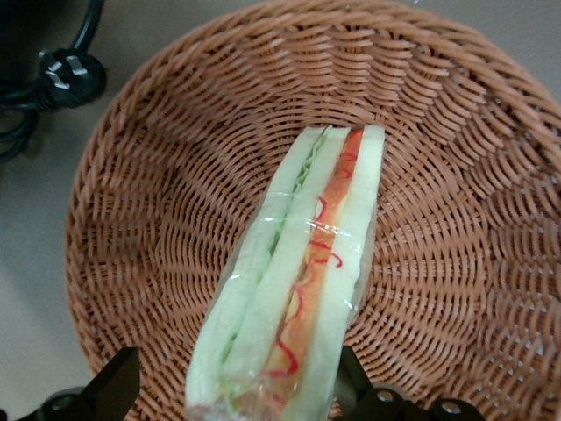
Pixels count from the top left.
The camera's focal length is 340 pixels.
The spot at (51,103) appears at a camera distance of 245 millimeters.
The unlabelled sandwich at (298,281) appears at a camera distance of 130 millimeters.
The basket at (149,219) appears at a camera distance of 235 millimeters.
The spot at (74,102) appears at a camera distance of 241 millimeters.
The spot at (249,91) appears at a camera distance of 207 millimeters.
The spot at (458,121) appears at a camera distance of 173 millimeters.
